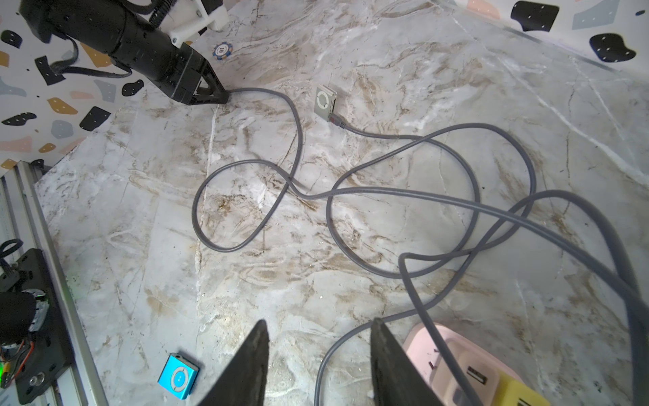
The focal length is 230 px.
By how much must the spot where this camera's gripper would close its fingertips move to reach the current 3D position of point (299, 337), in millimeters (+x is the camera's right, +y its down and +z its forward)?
(-23, 91, 159)

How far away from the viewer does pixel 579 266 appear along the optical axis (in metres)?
0.227

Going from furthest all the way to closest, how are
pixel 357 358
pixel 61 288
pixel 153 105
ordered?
pixel 153 105 > pixel 61 288 > pixel 357 358

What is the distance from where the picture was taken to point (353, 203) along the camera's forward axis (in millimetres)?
292

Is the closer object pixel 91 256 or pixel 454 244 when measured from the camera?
pixel 454 244

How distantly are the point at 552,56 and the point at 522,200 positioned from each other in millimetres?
206

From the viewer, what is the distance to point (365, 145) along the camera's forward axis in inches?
12.42

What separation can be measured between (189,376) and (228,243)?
0.462ft

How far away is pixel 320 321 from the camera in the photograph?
0.836 feet

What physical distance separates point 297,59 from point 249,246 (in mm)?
304

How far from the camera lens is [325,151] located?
1.065 feet

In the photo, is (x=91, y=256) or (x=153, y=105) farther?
(x=153, y=105)

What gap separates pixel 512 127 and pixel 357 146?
0.633 feet

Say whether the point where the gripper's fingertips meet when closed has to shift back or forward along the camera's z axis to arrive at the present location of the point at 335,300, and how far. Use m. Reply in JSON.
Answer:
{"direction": "forward", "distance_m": 0.164}

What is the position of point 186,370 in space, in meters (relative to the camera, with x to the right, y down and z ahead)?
(-0.150, 0.177, 0.255)

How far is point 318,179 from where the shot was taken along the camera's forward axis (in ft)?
1.024

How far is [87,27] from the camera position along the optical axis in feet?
0.741

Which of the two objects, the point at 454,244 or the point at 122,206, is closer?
the point at 454,244

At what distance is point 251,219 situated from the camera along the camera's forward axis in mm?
312

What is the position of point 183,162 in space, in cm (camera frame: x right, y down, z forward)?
(-22.1, -5.9, 36.9)

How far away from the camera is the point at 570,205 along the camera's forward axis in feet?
0.805

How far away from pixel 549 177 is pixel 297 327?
327 mm

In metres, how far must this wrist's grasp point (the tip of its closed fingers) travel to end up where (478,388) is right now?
0.139

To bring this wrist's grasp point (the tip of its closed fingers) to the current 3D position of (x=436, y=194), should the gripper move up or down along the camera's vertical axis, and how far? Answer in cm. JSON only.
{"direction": "up", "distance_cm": 5.8}

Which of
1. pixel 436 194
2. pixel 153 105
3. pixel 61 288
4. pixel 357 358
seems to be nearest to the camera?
pixel 357 358

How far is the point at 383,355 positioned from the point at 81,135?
2.314 feet

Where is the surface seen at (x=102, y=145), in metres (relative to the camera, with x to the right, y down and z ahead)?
(-0.401, -0.096, 0.421)
